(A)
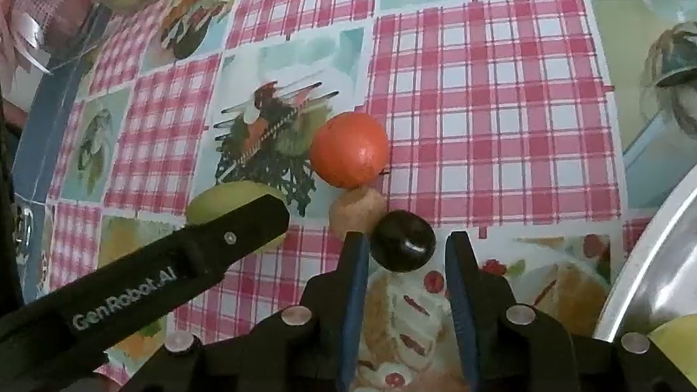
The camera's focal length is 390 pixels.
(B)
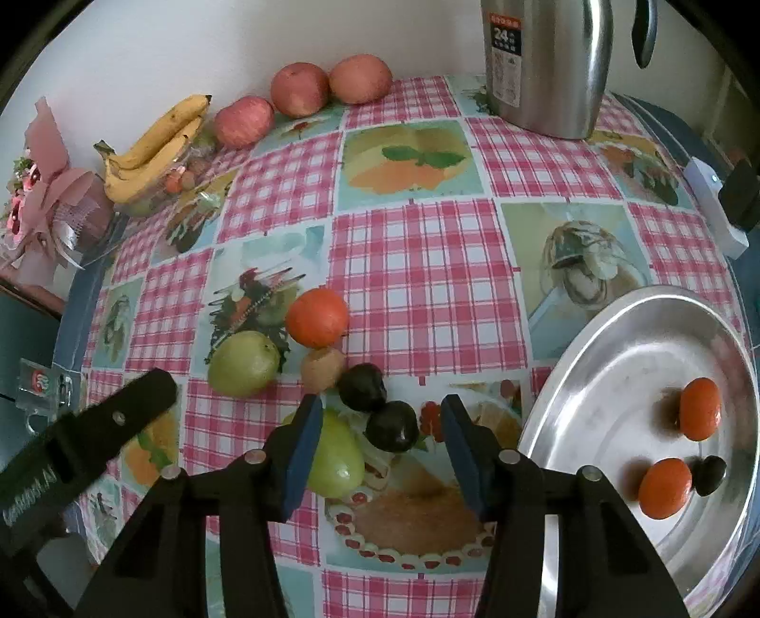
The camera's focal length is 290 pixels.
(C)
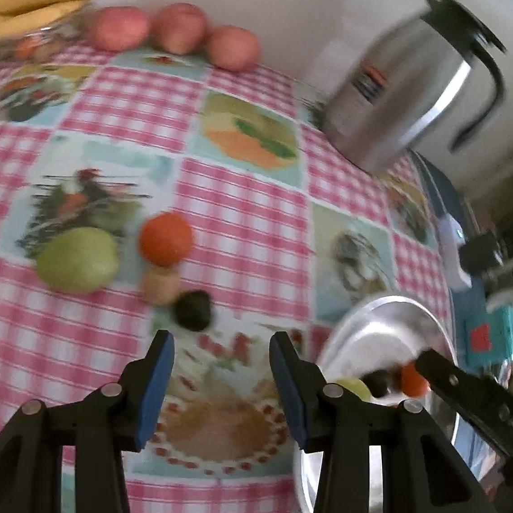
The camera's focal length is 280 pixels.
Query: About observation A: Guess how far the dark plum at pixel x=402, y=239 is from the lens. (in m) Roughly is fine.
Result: 0.15 metres
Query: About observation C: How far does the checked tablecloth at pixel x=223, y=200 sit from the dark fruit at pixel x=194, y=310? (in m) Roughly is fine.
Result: 0.10 metres
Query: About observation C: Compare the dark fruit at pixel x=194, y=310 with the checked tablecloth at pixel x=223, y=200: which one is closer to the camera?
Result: the dark fruit
